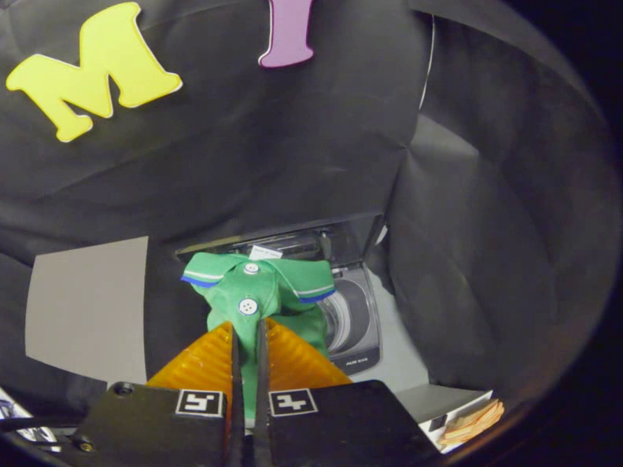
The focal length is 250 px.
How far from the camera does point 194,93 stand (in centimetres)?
45.3

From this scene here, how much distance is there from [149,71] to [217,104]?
205 mm

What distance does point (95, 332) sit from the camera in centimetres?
28.8

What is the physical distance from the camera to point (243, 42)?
36.9 cm

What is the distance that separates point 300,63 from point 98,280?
718 mm

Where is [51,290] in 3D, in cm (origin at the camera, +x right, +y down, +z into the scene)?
(-53.7, 15.8, 30.7)

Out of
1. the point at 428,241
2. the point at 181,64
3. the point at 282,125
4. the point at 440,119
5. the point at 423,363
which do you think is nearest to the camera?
the point at 181,64

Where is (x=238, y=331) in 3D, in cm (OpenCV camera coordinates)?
(-3.6, 6.1, 12.2)

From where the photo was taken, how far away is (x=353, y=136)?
0.749m

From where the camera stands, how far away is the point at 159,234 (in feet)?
3.385

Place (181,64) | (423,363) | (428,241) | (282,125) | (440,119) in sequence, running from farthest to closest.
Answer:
(423,363)
(428,241)
(282,125)
(440,119)
(181,64)

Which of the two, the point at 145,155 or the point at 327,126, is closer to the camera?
the point at 145,155

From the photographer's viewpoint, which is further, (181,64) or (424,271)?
(424,271)

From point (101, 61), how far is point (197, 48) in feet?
0.689

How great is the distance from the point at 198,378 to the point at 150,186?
82.2cm

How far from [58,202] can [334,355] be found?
1.034 metres

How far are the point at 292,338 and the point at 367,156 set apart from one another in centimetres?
79.6

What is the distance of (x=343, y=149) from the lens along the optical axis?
0.817m

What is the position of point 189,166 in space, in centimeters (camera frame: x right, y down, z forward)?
(-36.6, -23.9, 68.9)

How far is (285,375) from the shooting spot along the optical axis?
0.085m

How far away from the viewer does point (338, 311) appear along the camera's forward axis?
0.636 metres

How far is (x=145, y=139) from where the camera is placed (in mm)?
514

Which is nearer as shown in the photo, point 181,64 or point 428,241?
point 181,64
